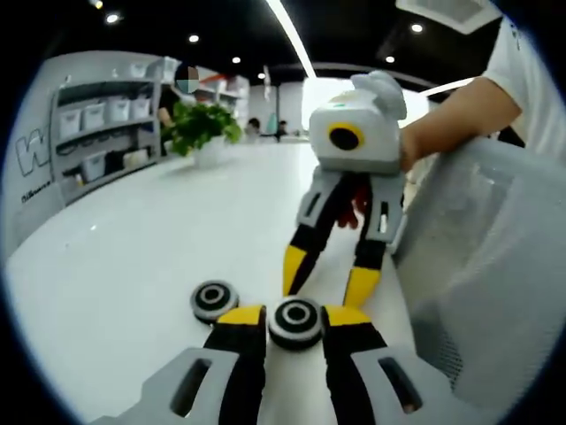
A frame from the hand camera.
**Question:** Which lies at a shorter distance from the camera: the spot at x=276, y=86 or the spot at x=183, y=246?
**Answer:** The spot at x=183, y=246

**Question:** Kindly provide the distance between the spot at x=289, y=119 and the spot at x=204, y=157. Answer in centimeters. No need to be exact. Say it as you would aloud.
**Answer:** Four hundred eighty-one centimetres

**Question:** How much further from the camera does the spot at x=289, y=119 appear to be than the spot at x=435, y=205 in centimeters? No need to be exact. Say it as you would aloud.
**Answer:** Four hundred sixty centimetres

**Question:** What's the camera depth reading for the spot at x=184, y=136 in centimeters? No need to be exact. Say it as you would aloud.
**Answer:** Sixty-one centimetres

**Question:** For this image, determine the depth of the spot at x=204, y=157. Answer in centimeters. No need to be exact. Say it as you would aloud.
**Answer:** Seventy centimetres

**Question:** Measure the spot at x=327, y=87 to the spot at x=184, y=136, straight line. Answer in centimeters. No need to be exact. Say it as you would aloud.
**Answer:** Five hundred six centimetres

**Question:** Kindly provide the distance between the spot at x=435, y=205 and the spot at x=183, y=246. Answer in centimeters. No need to be exact. Say it as you would aloud.
**Answer:** Thirty-three centimetres

